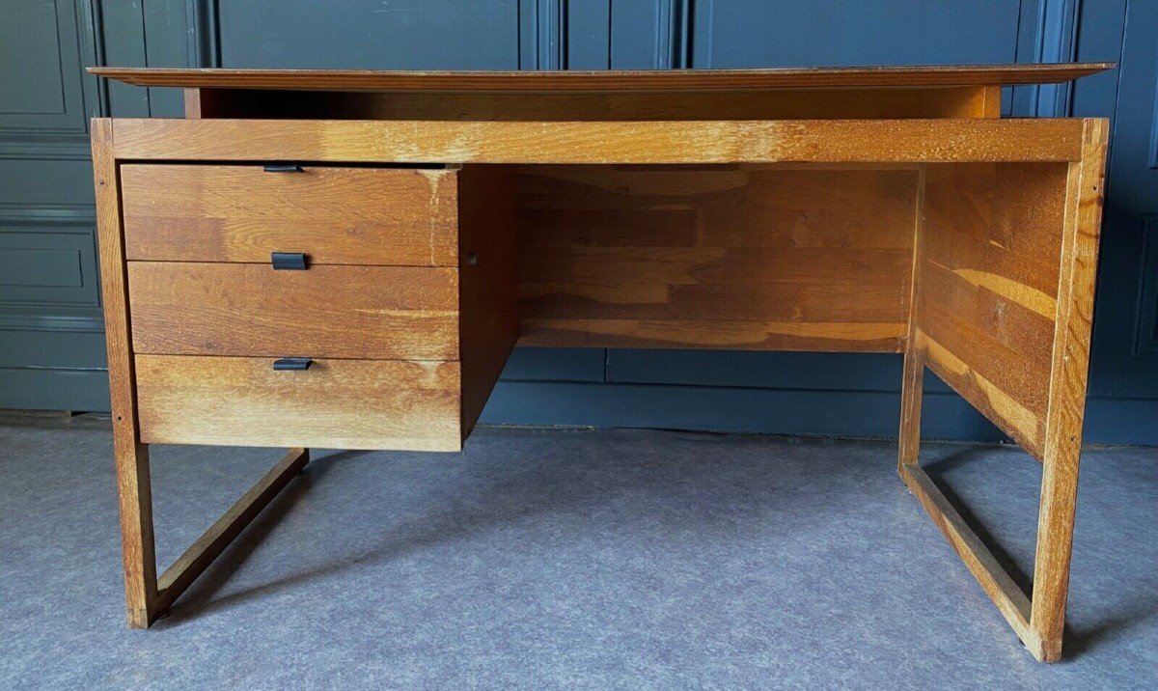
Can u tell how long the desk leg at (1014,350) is 0.67 m
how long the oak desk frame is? 1.35 m
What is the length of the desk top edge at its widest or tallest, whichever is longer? 1.32 m
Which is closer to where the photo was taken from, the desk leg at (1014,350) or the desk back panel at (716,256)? the desk leg
